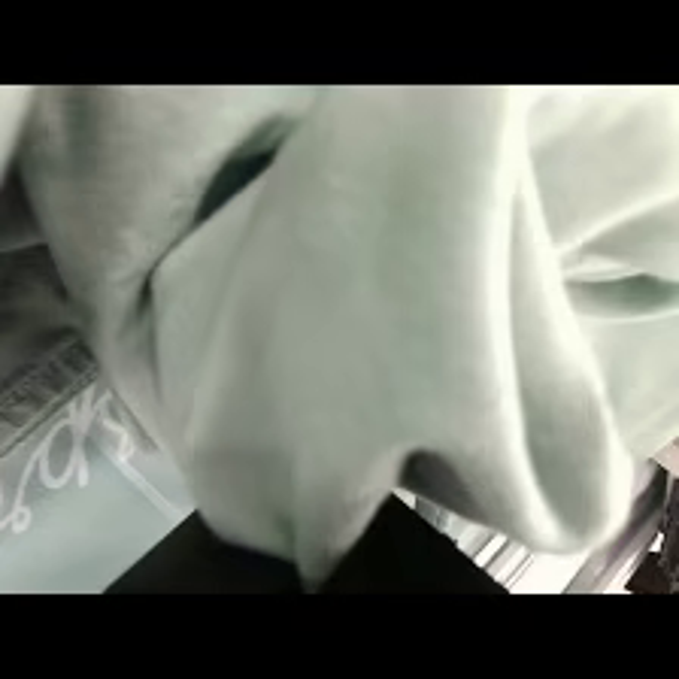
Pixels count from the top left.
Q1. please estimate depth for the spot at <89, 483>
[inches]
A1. About 6.6 inches from the camera.

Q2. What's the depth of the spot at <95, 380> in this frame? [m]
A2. Depth: 0.159 meters.

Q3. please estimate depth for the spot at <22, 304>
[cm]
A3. 14.3 centimeters, roughly.

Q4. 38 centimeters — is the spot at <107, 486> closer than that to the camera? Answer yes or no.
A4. yes

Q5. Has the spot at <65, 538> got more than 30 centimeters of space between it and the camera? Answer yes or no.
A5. no

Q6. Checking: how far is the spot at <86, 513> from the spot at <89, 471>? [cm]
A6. My estimate is 1.1 centimeters.

